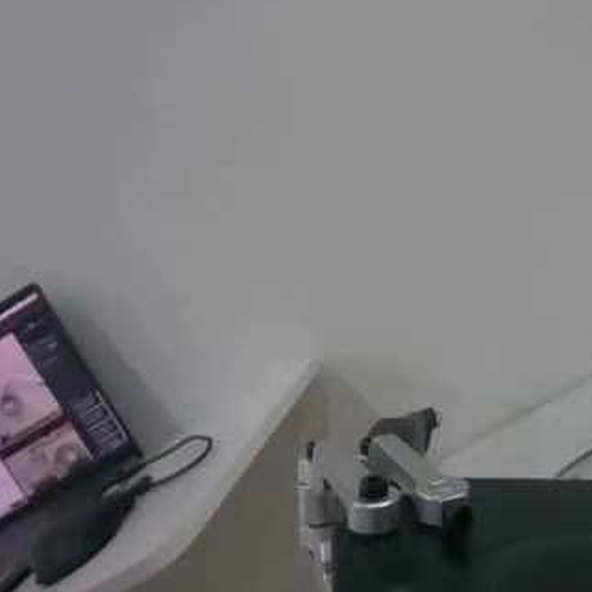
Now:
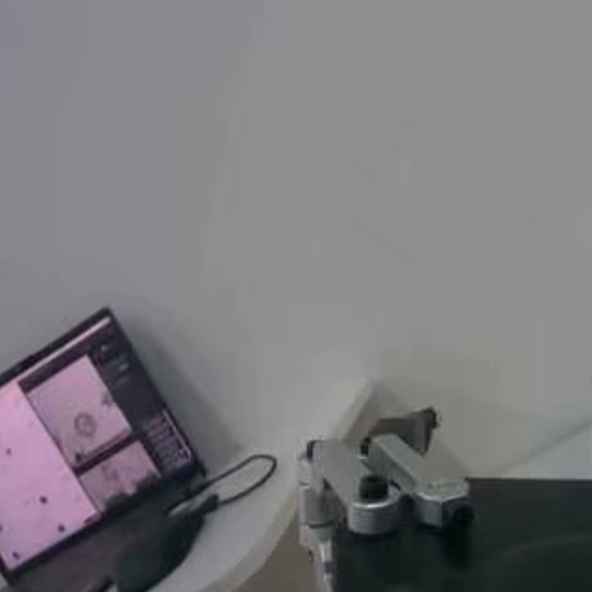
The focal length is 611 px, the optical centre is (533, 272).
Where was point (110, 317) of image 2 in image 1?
[37, 293]
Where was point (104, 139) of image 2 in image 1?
[30, 106]
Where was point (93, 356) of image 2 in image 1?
[19, 334]
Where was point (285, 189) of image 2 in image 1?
[226, 164]
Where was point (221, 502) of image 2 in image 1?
[153, 483]
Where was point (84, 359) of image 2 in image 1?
[9, 337]
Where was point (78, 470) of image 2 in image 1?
[4, 453]
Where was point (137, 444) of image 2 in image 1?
[68, 426]
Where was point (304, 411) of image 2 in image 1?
[246, 392]
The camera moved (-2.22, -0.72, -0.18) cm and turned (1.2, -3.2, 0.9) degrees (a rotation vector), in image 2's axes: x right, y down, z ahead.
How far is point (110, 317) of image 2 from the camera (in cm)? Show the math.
In image 1: (37, 293)
Lens distortion: too large to triangulate
Depth by eye ~ 76.3 cm
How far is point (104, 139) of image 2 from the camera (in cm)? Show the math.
In image 1: (30, 106)
Lens distortion: too large to triangulate
Depth by eye ~ 72.9 cm
